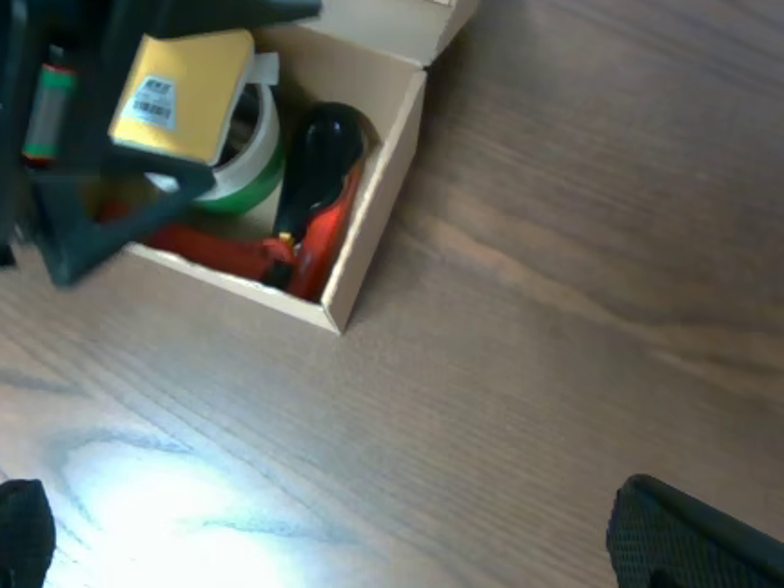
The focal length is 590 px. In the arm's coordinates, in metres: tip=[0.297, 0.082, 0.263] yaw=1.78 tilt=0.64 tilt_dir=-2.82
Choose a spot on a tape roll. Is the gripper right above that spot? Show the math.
Tape roll: pixel (249, 176)
Where the gripper would land: (367, 457)
Error right in the image ≈ -0.065 m
Error up in the image ≈ 0.159 m
Image right, in the arm's axes = (cos(yaw), sin(yaw)) = (cos(1.78), sin(1.78)) = (-0.208, 0.978)
Image up, in the arm's axes = (-sin(yaw), cos(yaw)) = (-0.978, -0.208)
Move = error right × image right + error up × image up = -0.065 × (-0.208, 0.978) + 0.159 × (-0.978, -0.208) = (-0.142, -0.097) m
Goal = tip + move = (0.297, 0.082) + (-0.142, -0.097) = (0.155, -0.015) m
Length of the move = √((-0.142)² + (-0.097)²) = 0.172 m
Lined up (within 0.02 m)? 0.172 ≥ 0.02, so no
